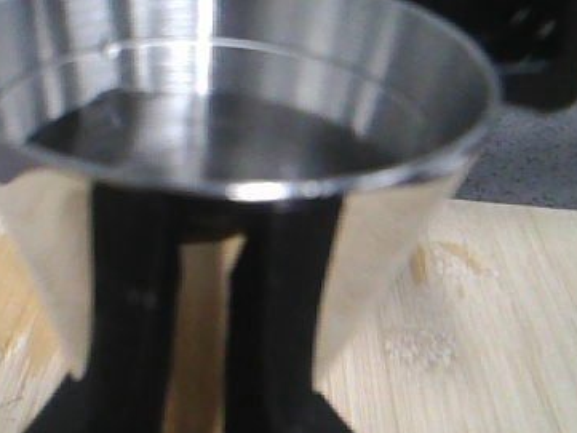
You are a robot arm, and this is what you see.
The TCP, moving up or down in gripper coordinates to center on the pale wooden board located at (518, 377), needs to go 6 cm down.
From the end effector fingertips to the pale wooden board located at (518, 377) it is 14 cm.
